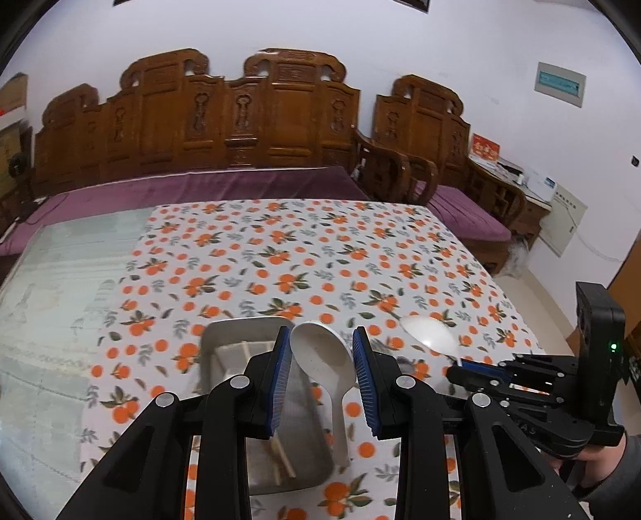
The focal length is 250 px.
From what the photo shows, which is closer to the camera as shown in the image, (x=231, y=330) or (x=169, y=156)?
(x=231, y=330)

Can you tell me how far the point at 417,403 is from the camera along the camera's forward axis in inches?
2.59

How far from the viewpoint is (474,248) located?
3.393 ft

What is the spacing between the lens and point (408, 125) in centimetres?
126.6

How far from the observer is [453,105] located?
4.060ft

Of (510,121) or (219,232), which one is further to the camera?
(510,121)

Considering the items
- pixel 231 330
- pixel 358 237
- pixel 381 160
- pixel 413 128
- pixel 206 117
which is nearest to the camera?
pixel 231 330

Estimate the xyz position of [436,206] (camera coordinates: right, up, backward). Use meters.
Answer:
(0.516, 0.244, -1.035)

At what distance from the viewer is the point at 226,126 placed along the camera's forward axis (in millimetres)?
1075

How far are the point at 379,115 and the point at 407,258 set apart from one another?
1.057 metres

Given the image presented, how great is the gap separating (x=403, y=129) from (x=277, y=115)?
714 mm

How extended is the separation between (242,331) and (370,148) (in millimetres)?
983

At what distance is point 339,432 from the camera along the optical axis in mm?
114

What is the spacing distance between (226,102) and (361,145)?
709mm

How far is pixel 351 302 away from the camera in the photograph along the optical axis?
1.388 feet

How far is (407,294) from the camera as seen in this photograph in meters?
0.455

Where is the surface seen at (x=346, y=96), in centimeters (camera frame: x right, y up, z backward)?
(13.4, 87.1, -113.7)
